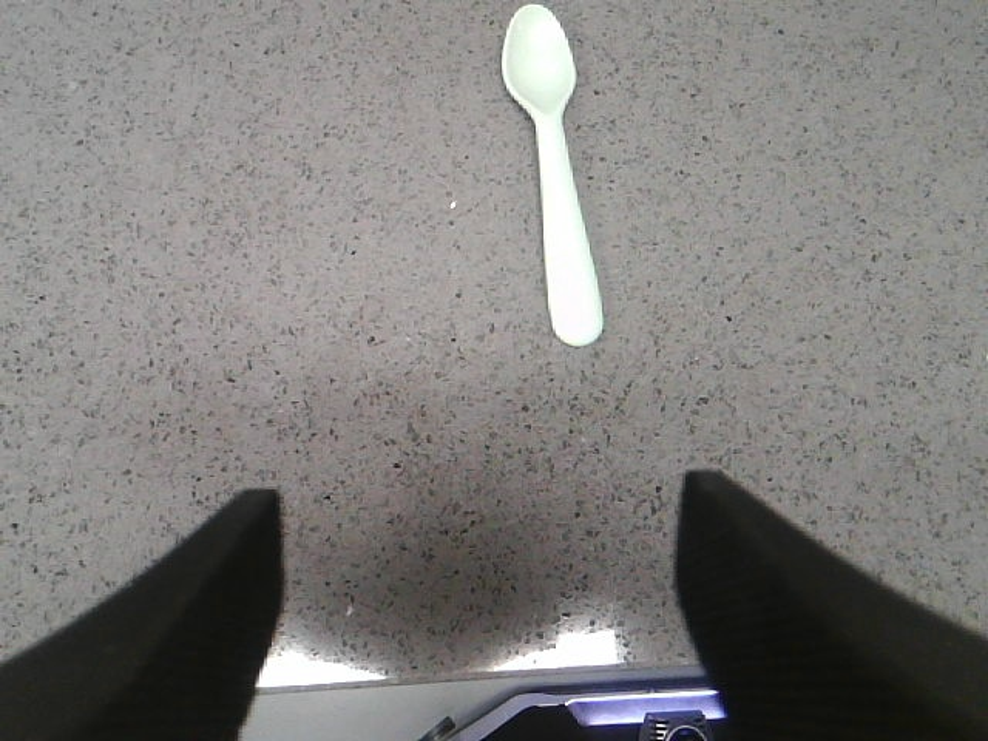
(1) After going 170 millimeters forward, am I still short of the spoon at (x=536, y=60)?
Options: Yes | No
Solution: Yes
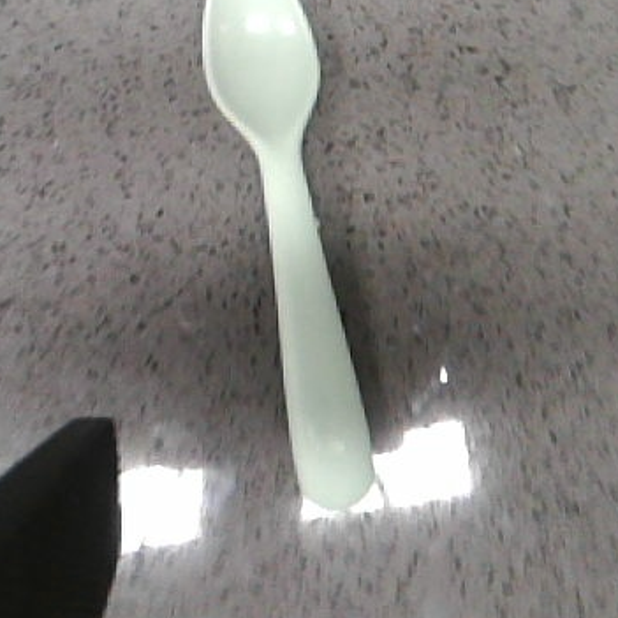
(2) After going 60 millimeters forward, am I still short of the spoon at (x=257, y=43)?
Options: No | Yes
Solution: Yes
